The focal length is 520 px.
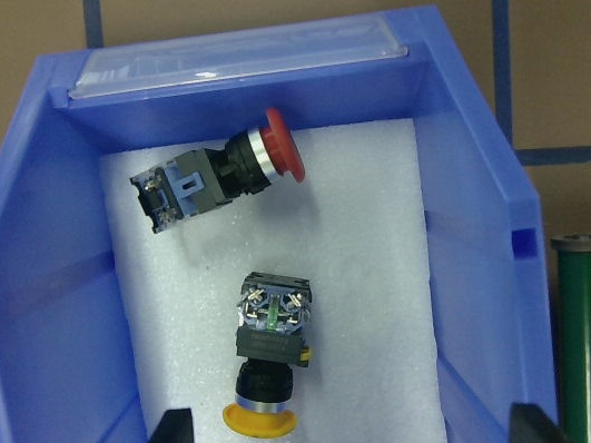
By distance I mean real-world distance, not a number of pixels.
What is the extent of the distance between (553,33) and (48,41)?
295 mm

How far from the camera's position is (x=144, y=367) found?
0.284 m

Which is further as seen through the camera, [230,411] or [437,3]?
[437,3]

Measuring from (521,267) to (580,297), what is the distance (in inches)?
3.79

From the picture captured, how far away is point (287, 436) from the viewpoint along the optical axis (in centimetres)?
28.6

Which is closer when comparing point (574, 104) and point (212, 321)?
point (212, 321)

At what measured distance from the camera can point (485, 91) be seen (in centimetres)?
30.6

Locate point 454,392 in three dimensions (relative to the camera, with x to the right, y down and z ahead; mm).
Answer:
(81, 87, 260)

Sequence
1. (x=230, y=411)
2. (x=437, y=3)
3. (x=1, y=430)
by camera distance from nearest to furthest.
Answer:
(x=1, y=430), (x=230, y=411), (x=437, y=3)

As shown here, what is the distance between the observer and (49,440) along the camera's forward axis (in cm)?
20.1

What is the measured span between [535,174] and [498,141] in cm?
13.8

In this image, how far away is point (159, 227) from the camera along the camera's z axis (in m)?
0.247

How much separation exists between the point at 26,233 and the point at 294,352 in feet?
0.431

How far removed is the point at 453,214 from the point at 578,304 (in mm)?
81

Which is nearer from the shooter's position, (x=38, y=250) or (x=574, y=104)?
(x=38, y=250)

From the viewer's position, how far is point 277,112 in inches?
9.64

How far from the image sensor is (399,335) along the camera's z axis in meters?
0.286

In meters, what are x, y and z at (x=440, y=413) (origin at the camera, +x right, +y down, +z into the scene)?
(0.082, 0.109, 0.288)

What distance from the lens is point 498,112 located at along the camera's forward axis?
30.7 centimetres

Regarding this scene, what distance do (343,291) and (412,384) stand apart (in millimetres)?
66

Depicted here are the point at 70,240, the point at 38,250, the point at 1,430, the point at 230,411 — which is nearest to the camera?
the point at 1,430

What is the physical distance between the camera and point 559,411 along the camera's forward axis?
26.8 centimetres

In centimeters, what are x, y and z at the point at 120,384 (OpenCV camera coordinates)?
(-9.1, 8.5, 26.8)
